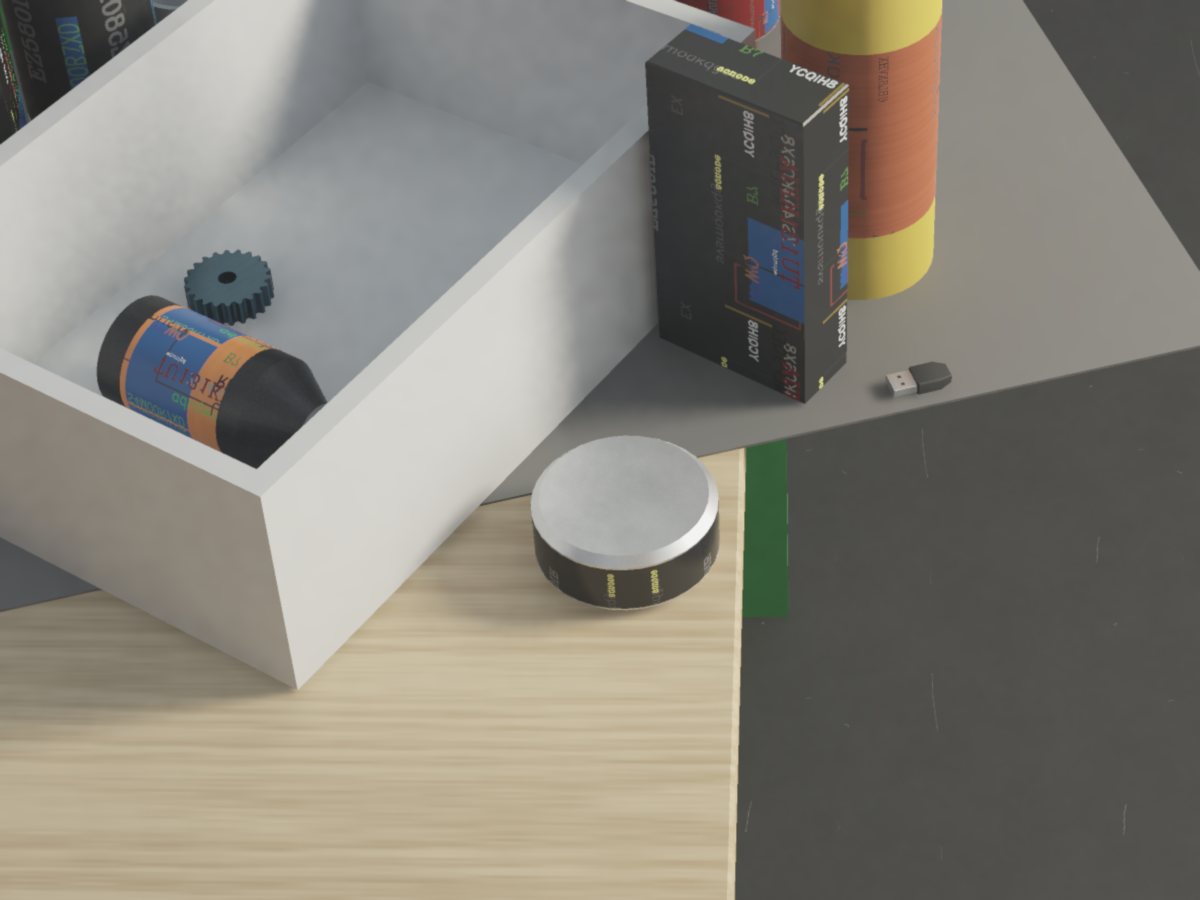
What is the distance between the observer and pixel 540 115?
149.5 centimetres

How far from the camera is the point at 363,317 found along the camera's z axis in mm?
1419

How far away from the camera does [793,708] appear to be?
2.299 metres

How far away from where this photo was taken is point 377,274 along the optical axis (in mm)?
1443

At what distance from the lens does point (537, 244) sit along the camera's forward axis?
1.277 m

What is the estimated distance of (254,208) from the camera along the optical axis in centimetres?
148.7

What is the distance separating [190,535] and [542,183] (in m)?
0.357

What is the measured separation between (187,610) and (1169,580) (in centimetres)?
130.2

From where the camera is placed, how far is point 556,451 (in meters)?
1.345

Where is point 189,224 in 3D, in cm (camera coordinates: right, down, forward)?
(-21.4, -11.8, 147.4)

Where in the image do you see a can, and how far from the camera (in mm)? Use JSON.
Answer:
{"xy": [625, 522], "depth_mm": 1261}

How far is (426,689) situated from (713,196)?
0.873ft

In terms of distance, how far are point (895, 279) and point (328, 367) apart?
285 mm

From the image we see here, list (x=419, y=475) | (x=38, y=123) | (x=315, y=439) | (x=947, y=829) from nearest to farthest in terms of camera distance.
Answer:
(x=315, y=439) → (x=419, y=475) → (x=38, y=123) → (x=947, y=829)

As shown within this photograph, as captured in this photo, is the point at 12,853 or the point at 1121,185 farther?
the point at 1121,185

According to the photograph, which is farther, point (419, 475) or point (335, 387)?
point (335, 387)

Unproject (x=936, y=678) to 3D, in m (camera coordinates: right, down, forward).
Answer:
(0.276, 0.187, 2.314)

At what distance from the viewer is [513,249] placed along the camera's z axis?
1268 mm

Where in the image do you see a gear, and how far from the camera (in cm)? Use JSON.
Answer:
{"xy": [229, 287], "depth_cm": 142.1}
